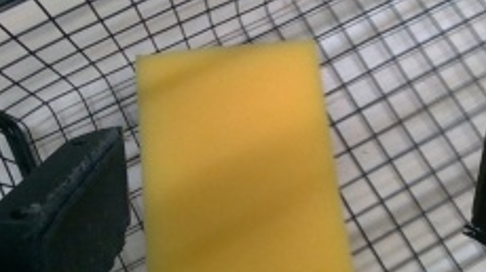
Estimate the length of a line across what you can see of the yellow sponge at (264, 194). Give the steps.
True span ≈ 6.5 cm
Endpoints: (143, 212), (336, 184)
Span in pixels = √((336 - 143)² + (212 - 184)²) = 195 px
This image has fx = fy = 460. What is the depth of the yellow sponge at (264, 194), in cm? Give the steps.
Depth = focal length × true span / span in pixels = 460 × 6.5 / 195 = 15.3 cm
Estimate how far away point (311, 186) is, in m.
0.155
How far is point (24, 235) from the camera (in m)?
0.060
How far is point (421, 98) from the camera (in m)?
0.204
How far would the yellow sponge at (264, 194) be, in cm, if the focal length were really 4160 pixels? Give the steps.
Depth = focal length × true span / span in pixels = 4160 × 6.5 / 195 = 138.7 cm
